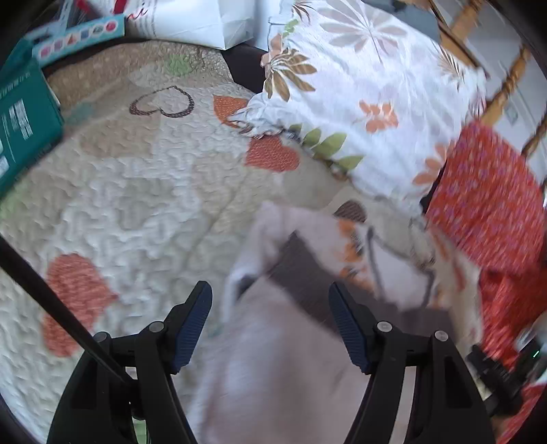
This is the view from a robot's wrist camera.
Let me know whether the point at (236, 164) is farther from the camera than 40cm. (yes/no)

no

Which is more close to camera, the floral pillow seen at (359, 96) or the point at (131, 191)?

Should be the point at (131, 191).

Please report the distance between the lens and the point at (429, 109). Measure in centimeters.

About 24.7cm from the camera.

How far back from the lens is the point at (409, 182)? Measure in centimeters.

33.3cm or so.

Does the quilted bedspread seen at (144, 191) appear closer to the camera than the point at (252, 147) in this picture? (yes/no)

yes

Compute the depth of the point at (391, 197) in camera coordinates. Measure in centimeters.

That's 36.3cm.

